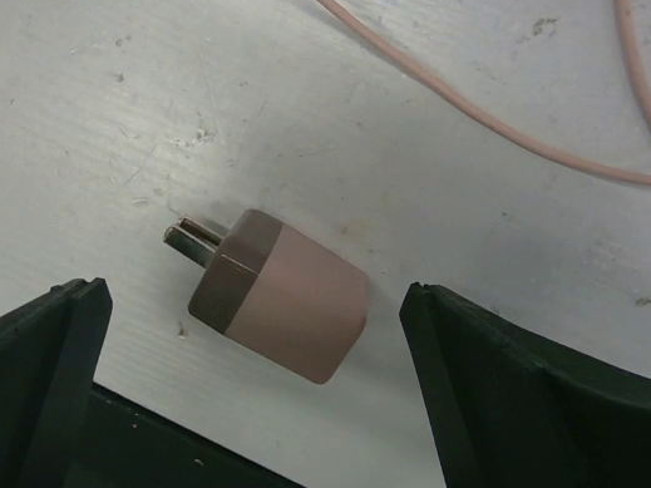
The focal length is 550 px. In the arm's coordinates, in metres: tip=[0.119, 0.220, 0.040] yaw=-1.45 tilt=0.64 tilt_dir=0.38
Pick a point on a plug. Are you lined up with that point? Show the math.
Plug: at (282, 295)
Spot straight below the gripper: (254, 292)
Gap right in the image ≈ 0.009 m
Gap up in the image ≈ 0.002 m
Image right, in the arm's axes = (cos(yaw), sin(yaw)) = (cos(-1.45), sin(-1.45)) = (0.121, -0.993)
Image up, in the arm's axes = (-sin(yaw), cos(yaw)) = (0.993, 0.121)
Move = gap right · image right + gap up · image up = 0.009 · (0.121, -0.993) + 0.002 · (0.993, 0.121) = (0.003, -0.009) m
New position = tip + move = (0.119, 0.220) + (0.003, -0.009) = (0.122, 0.211) m
Distance to move = √(0.003² + (-0.009)²) = 0.009 m
Lined up (within 0.02 m)? 0.009 < 0.02, so yes
